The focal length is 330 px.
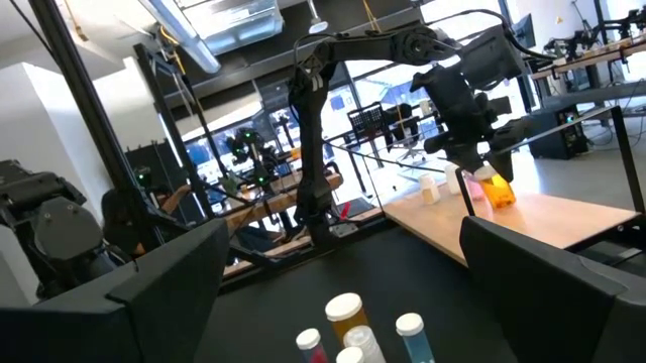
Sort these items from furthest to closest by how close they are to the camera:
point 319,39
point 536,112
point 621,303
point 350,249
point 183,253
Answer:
point 536,112 → point 350,249 → point 319,39 → point 183,253 → point 621,303

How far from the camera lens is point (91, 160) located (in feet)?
11.595

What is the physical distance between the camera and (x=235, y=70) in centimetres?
381.1

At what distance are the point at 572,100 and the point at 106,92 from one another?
454.9 cm

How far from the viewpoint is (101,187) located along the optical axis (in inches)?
140.50

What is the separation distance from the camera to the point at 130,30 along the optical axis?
3.334m

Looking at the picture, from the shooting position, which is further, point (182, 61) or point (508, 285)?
point (182, 61)

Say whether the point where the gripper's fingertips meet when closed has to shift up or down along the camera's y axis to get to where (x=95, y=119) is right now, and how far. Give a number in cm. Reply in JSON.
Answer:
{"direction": "up", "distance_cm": 14.3}

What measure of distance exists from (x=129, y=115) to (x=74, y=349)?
4.104 meters

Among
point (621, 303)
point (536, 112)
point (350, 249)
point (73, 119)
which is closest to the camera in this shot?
point (621, 303)

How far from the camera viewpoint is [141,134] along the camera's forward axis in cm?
353.5

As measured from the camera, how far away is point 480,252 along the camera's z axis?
0.097 meters

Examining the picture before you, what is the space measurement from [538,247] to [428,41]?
18.31 inches

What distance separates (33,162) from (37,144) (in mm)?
188

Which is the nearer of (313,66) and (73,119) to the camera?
(313,66)

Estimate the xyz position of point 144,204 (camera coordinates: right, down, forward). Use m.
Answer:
(-0.378, 0.047, 0.696)

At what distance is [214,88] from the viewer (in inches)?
150.71

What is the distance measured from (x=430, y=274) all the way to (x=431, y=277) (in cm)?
1.1

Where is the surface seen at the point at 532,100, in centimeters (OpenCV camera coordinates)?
(214.1, -83.5, 333.0)

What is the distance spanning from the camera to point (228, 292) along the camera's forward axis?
0.746m

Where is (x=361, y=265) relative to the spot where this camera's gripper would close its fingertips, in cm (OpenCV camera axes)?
(6.4, 14.2, 52.1)

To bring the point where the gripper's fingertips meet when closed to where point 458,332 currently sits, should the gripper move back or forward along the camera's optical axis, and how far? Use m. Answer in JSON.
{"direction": "forward", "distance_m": 0.261}

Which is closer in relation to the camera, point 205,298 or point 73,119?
point 205,298

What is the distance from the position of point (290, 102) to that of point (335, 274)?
0.359 m

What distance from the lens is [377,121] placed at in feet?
11.757

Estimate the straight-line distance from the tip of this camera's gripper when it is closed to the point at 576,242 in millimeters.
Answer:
394

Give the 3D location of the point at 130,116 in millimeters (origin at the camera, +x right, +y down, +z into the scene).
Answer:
(-2074, -709, 3527)
